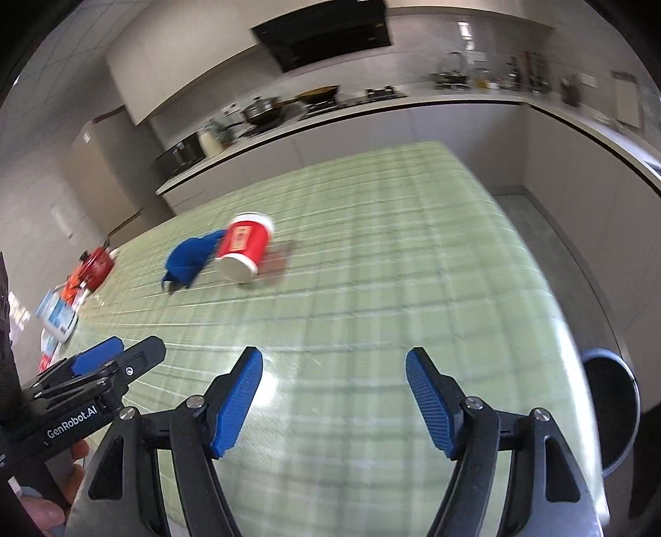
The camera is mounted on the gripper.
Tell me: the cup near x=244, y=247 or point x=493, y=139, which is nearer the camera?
cup near x=244, y=247
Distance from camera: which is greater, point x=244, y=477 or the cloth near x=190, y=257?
cloth near x=190, y=257
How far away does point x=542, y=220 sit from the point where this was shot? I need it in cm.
126.6
